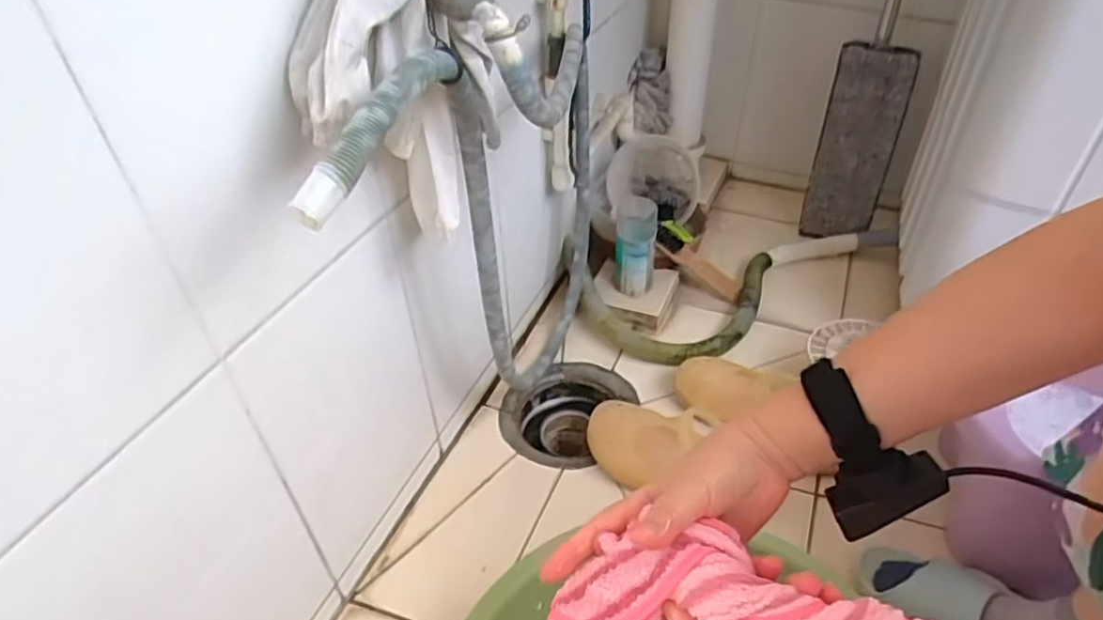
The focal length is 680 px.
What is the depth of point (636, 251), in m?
0.970
